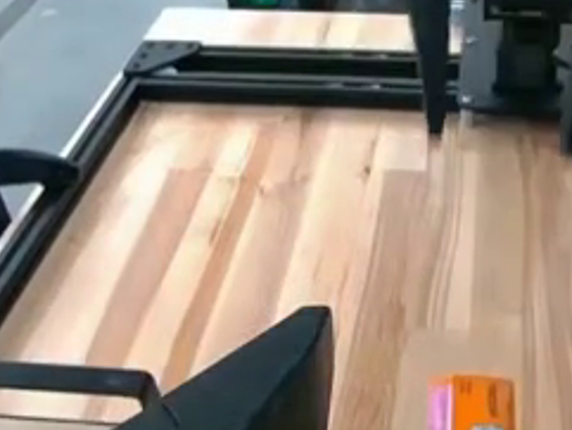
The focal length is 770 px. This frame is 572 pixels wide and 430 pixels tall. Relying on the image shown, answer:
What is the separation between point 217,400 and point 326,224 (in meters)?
0.533

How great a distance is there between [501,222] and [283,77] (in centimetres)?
28.0

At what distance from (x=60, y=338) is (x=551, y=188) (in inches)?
15.14

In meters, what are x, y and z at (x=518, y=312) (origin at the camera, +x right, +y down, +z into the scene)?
(0.161, 0.068, 0.514)

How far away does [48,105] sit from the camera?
2494mm

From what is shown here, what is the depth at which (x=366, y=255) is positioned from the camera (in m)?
0.578

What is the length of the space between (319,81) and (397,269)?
0.828 feet

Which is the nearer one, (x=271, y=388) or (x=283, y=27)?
(x=271, y=388)

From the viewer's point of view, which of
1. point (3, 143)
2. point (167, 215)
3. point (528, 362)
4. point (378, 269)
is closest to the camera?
point (528, 362)

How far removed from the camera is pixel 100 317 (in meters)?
0.567

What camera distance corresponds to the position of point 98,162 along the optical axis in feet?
2.297

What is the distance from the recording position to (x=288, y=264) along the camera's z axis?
0.580 meters

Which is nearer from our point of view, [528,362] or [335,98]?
[528,362]

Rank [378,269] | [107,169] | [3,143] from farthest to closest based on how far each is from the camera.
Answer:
1. [3,143]
2. [107,169]
3. [378,269]

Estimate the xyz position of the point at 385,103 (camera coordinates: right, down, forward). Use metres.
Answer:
(0.095, -0.105, 0.718)

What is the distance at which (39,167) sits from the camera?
25.55 inches

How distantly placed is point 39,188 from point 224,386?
61.0 cm

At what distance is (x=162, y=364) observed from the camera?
0.527m

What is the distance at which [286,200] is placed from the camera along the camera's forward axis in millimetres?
636

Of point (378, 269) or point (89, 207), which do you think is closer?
point (378, 269)

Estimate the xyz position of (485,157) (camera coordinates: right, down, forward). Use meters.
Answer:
(0.173, -0.049, 0.647)

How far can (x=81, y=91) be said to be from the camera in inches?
99.78

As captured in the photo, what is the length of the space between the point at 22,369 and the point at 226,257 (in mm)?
301
